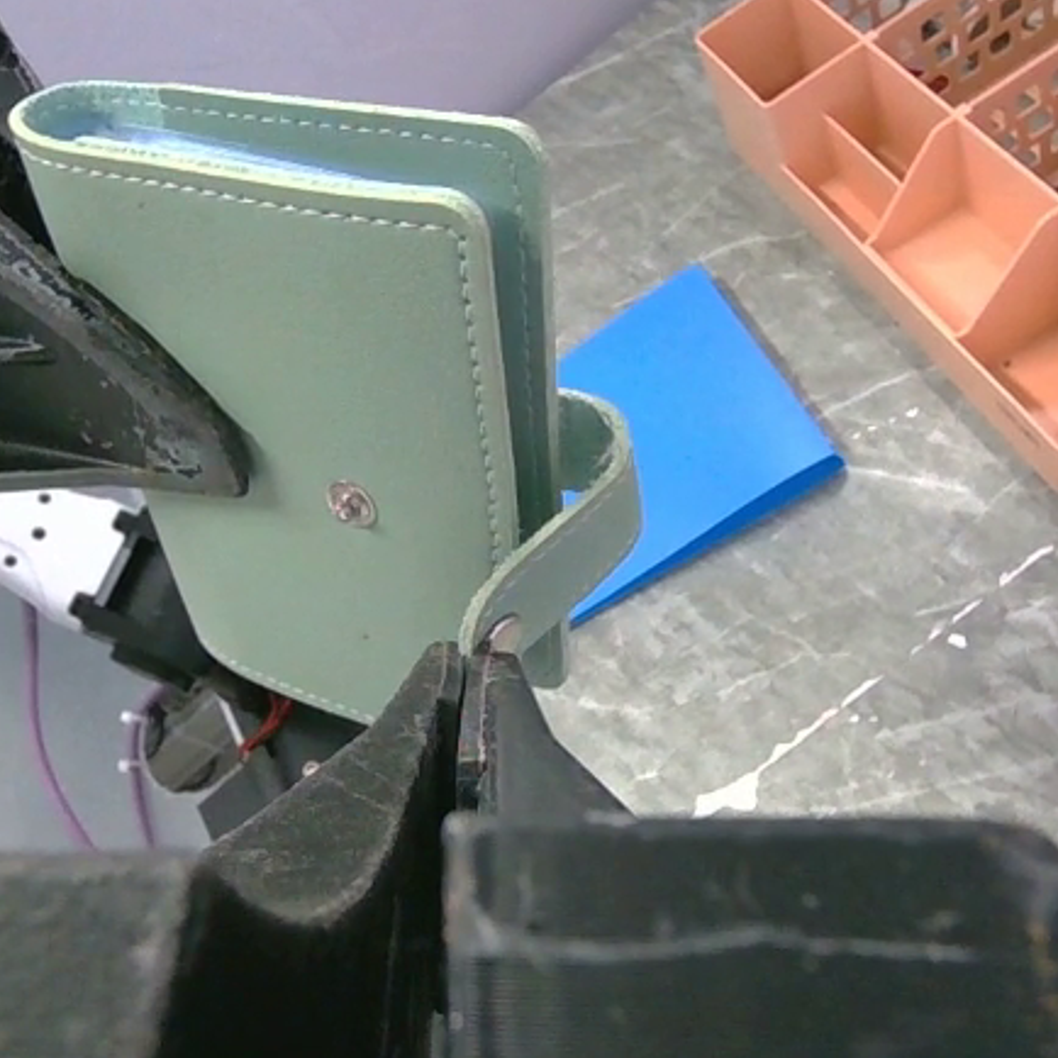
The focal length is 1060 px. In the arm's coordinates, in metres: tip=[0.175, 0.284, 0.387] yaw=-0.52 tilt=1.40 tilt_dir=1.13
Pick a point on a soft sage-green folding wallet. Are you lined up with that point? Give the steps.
Soft sage-green folding wallet: pixel (313, 232)
Where the gripper would land if lowered vertically: (847, 979)
Gap right in the image ≈ -0.003 m
Gap up in the image ≈ 0.042 m
Image right, in the arm's axes = (cos(yaw), sin(yaw)) = (cos(-0.52), sin(-0.52)) = (0.868, -0.497)
Image up, in the arm's axes = (-sin(yaw), cos(yaw)) = (0.497, 0.868)
Move = gap right × image right + gap up × image up = -0.003 × (0.868, -0.497) + 0.042 × (0.497, 0.868) = (0.018, 0.038) m
Target = tip + move = (0.175, 0.284) + (0.018, 0.038) = (0.193, 0.322) m
Length of the move = √(0.018² + 0.038²) = 0.042 m
Lined up (within 0.02 m)? 0.042 ≥ 0.02, so no
